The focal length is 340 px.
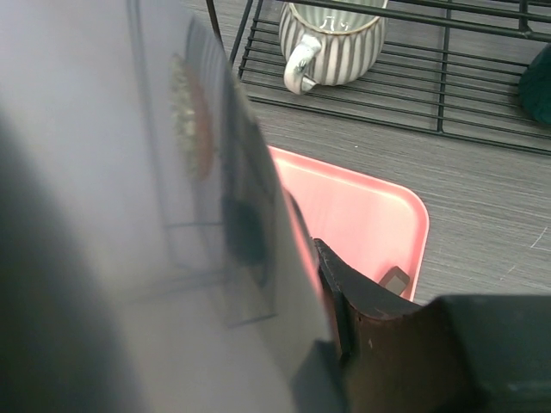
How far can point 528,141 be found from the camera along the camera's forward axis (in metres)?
0.340

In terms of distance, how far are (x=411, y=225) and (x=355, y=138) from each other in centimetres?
10.3

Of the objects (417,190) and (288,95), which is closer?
(417,190)

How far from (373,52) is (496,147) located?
0.162m

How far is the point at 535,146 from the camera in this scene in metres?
0.338

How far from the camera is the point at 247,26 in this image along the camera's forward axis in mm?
391

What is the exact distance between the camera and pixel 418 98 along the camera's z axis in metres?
0.356

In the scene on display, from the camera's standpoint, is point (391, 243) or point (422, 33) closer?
point (391, 243)

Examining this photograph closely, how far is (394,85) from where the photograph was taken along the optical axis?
1.179 ft

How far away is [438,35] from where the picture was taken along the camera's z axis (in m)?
0.377

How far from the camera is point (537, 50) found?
368 mm

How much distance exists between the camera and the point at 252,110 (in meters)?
0.348

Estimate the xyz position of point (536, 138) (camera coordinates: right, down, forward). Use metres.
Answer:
(0.265, -0.069, 0.340)

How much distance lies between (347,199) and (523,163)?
18.4 cm

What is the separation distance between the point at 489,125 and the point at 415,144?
0.269ft

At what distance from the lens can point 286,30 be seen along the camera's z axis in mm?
301

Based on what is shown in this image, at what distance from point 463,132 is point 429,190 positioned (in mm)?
77

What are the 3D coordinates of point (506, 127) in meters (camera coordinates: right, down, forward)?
(0.237, -0.081, 0.344)

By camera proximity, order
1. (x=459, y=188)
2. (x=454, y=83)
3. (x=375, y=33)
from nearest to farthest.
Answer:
(x=375, y=33) → (x=459, y=188) → (x=454, y=83)

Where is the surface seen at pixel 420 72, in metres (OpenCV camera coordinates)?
(0.157, -0.146, 0.365)

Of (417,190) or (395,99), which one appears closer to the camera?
(417,190)

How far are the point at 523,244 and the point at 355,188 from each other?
0.536 feet

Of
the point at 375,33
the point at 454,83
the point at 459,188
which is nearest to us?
the point at 375,33
